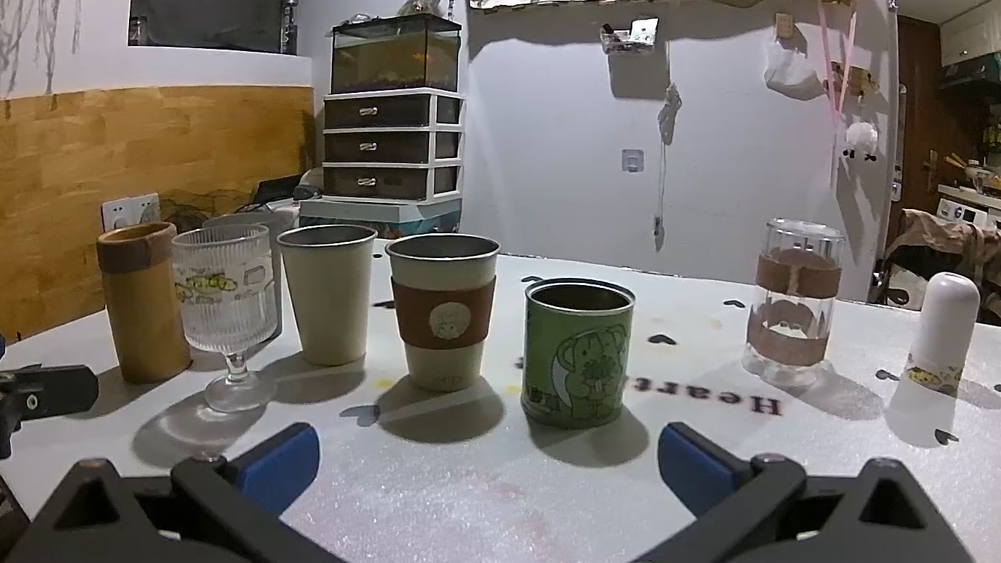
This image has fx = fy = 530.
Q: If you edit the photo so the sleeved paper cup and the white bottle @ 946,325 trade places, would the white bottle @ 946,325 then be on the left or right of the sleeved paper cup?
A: Left.
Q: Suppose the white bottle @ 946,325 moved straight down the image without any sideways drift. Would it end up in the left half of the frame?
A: No.
